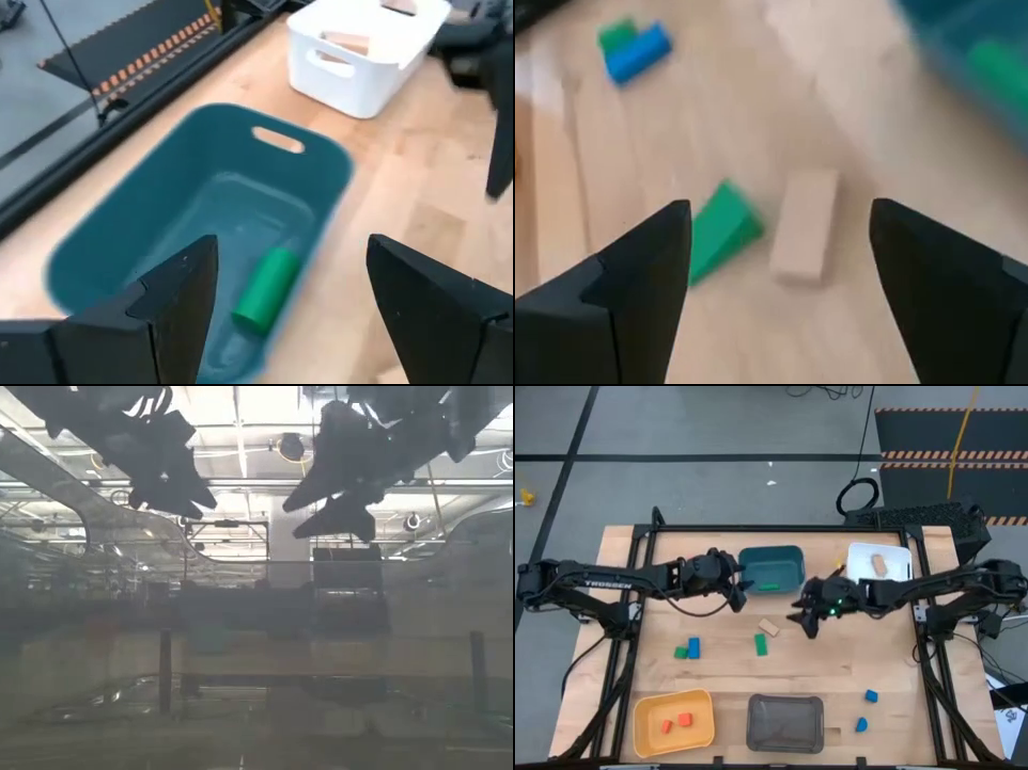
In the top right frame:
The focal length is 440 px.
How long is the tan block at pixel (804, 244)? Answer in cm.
6.2 centimeters.

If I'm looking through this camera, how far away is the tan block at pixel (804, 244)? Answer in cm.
22.8 centimeters.

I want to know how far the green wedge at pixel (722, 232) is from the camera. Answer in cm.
24.7 centimeters.

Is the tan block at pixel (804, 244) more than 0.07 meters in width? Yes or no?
No.

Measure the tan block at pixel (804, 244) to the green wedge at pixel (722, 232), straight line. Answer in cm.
4.6 centimeters.

